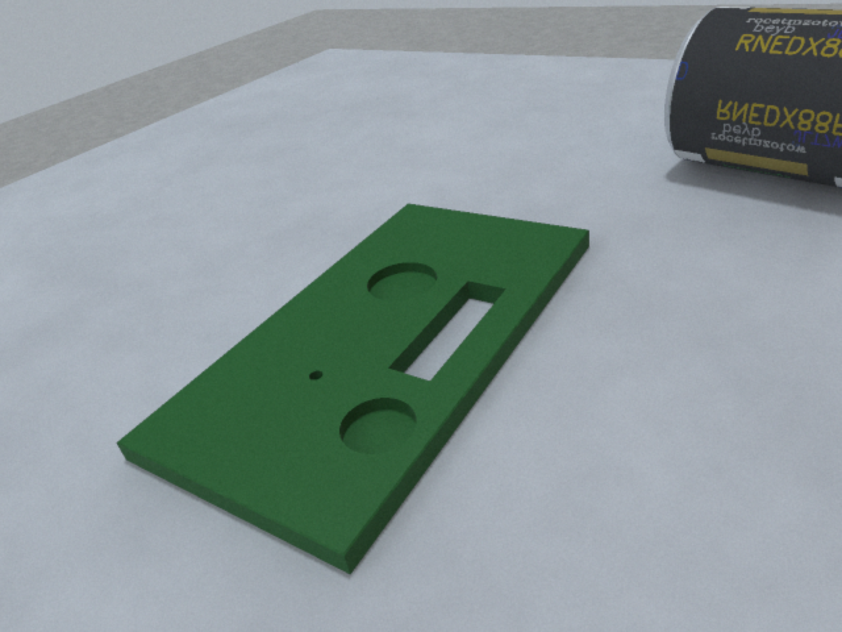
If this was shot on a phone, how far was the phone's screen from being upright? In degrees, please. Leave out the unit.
35
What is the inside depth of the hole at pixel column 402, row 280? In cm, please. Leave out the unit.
0.5
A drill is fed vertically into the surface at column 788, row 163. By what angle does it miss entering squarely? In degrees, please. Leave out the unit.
57
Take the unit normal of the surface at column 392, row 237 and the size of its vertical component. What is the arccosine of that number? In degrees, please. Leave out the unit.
0
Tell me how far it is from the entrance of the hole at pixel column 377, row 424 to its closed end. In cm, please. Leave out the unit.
0.5
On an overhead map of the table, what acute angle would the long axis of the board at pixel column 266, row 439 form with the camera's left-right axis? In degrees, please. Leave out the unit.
58
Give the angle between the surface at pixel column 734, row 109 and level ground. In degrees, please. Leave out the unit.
84
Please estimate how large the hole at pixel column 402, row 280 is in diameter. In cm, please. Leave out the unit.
3.0
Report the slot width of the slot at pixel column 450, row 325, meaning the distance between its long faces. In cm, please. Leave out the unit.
1.7
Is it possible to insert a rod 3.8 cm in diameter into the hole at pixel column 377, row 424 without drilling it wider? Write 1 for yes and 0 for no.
0
